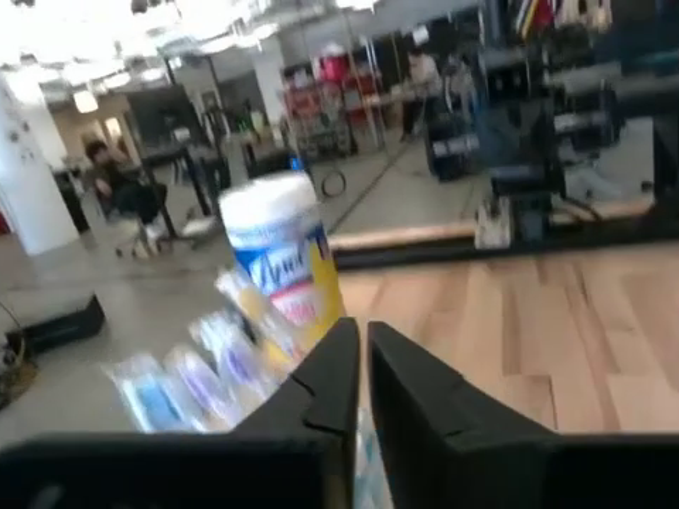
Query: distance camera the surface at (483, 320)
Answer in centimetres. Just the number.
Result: 54.4
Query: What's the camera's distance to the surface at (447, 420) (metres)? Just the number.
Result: 0.062
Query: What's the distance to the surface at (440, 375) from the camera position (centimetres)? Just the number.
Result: 7.6
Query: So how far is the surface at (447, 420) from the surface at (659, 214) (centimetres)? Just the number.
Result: 68.9
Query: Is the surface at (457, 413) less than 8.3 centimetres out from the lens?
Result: yes
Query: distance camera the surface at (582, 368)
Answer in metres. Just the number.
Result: 0.430
